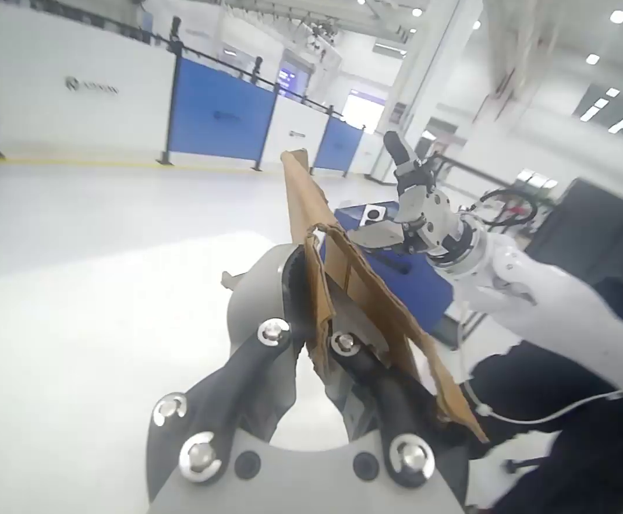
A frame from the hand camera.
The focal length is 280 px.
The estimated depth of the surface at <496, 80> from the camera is 6.54 m.
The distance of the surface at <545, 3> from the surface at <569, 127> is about 2.52 m.
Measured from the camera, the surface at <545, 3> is 5.09 m away.
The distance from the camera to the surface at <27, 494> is 0.21 m.
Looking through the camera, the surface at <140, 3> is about 4.58 m away.
